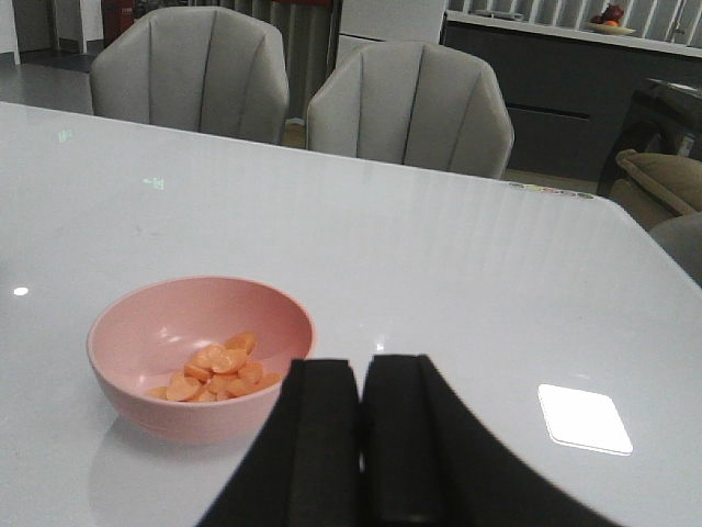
[request] Can you tell how far the point at x=450, y=93 is from the camera?
[reply] Roughly 1271 mm
[request] What depth would a depth sensor at the camera report for the ham at x=216, y=371?
[reply] Roughly 365 mm
[request] Camera distance of the point at x=264, y=190?
[reply] Roughly 729 mm
[request] Out of the point at x=203, y=449 and the point at x=146, y=157, which one is the farther away?
[reply] The point at x=146, y=157
[request] Which is farther from the spot the photo was taken from, the point at x=615, y=426 or the point at x=391, y=251?
[reply] The point at x=391, y=251
[request] Estimate the distance between the camera and the point at x=150, y=404.
[reply] Roughly 275 mm
[request] Find the distance between the ham at x=216, y=371 and the point at x=391, y=251.
[reply] Roughly 291 mm
